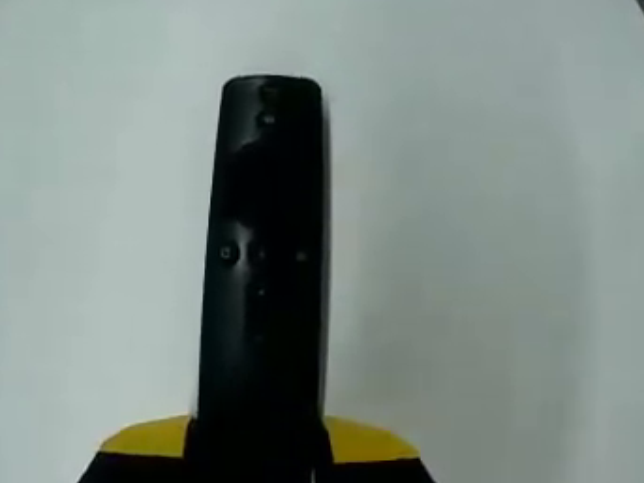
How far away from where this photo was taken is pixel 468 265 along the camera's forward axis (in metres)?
0.147

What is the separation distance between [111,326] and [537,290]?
16.8cm

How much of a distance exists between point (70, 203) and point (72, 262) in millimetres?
24

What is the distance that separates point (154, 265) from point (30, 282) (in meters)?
0.056

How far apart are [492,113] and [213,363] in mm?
153

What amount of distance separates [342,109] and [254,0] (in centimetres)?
7.4

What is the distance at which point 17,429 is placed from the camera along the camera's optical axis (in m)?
0.113

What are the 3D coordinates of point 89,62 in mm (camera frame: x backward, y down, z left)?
(-148, -84, 107)

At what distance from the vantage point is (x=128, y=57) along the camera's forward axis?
5.94 inches

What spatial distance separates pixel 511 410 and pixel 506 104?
13.3 cm

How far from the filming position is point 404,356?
13.8cm

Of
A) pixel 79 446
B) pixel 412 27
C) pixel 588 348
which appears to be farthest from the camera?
pixel 412 27

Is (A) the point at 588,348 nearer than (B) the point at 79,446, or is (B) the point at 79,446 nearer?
(B) the point at 79,446

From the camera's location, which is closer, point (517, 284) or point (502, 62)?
point (517, 284)

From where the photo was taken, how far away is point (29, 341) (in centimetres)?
12.2

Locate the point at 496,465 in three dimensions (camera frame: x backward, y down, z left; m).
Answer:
(-0.132, 0.090, -0.074)

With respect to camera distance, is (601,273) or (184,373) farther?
(601,273)

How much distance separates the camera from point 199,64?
0.153 meters

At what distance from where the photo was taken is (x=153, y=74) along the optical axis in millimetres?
150

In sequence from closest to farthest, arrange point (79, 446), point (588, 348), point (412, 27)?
point (79, 446) < point (588, 348) < point (412, 27)

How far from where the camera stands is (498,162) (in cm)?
15.8

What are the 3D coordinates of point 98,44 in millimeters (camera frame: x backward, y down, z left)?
(-151, -95, 104)

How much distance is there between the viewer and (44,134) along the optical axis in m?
0.139
